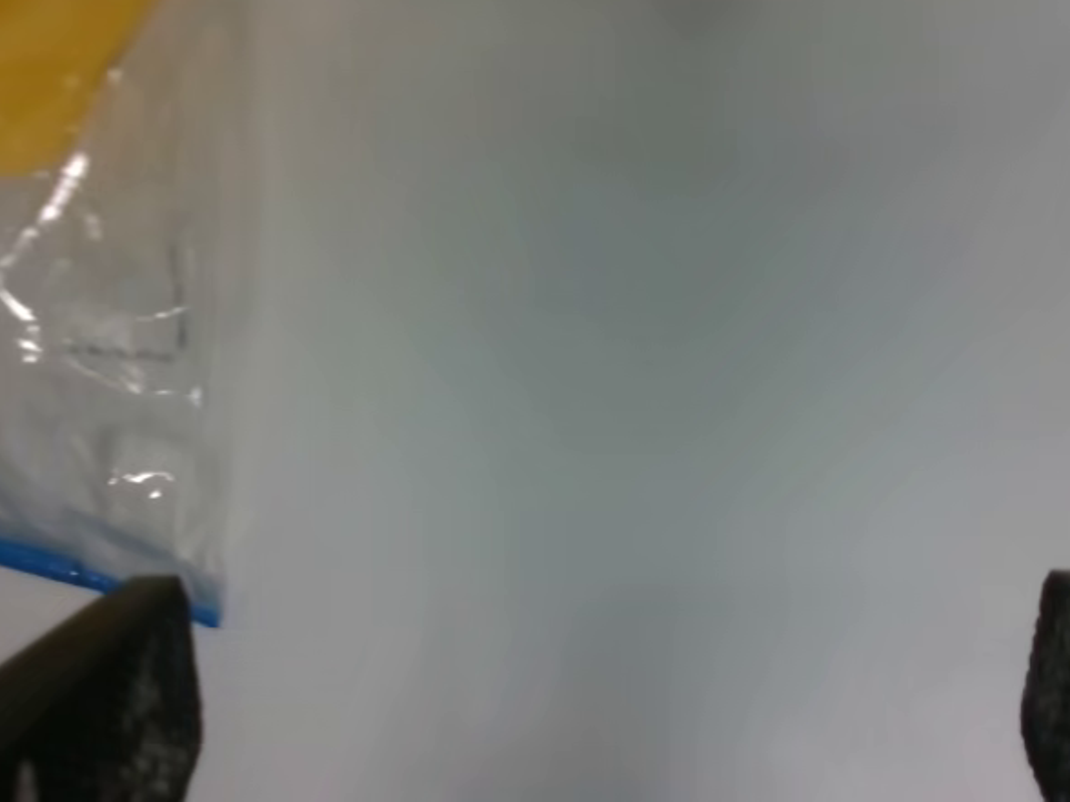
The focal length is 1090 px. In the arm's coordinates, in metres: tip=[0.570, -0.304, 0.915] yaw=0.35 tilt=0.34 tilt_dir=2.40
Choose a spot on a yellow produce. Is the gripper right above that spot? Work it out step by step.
Yellow produce: pixel (55, 30)
Where the gripper would land: (694, 421)
Gap right in the picture ≈ -0.191 m
Gap up in the picture ≈ 0.115 m
Picture right, in the arm's axes = (cos(yaw), sin(yaw)) = (cos(0.35), sin(0.35)) = (0.939, 0.343)
Picture up, in the arm's axes = (-sin(yaw), cos(yaw)) = (-0.343, 0.939)
Move = gap right × picture right + gap up × picture up = -0.191 × (0.939, 0.343) + 0.115 × (-0.343, 0.939) = (-0.219, 0.042) m
Target = tip + move = (0.570, -0.304) + (-0.219, 0.042) = (0.351, -0.262) m
Length of the move = √((-0.219)² + 0.042²) = 0.223 m
Lined up (within 0.02 m)? 0.223 ≥ 0.02, so no
